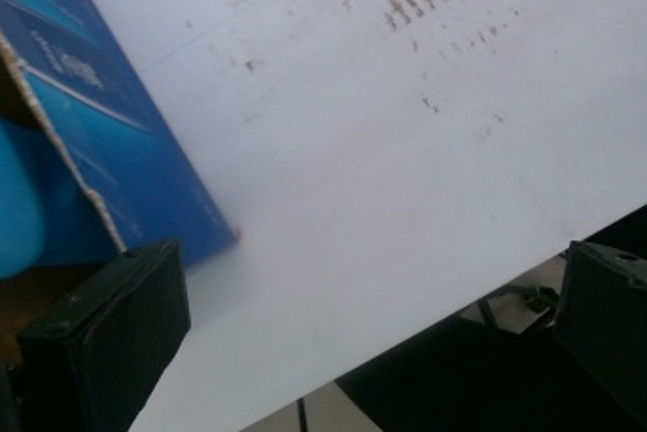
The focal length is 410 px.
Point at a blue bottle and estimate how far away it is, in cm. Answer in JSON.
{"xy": [12, 216], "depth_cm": 17.0}
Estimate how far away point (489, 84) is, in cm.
32.7
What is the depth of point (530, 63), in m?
0.325
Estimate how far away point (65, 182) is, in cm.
19.9
